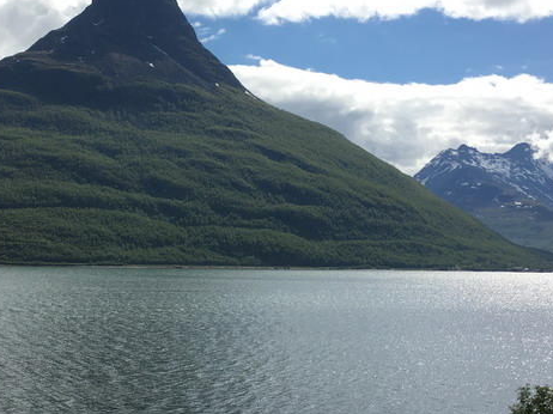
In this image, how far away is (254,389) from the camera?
2971 inches

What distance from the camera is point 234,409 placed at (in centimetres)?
6619

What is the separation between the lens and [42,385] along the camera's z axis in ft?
229

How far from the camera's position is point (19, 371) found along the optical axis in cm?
7614

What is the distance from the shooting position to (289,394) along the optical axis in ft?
244

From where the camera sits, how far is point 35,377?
73521 mm

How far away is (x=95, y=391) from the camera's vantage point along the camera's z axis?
227ft

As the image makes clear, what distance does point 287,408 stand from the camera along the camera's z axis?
224 ft

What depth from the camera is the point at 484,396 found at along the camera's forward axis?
8052cm
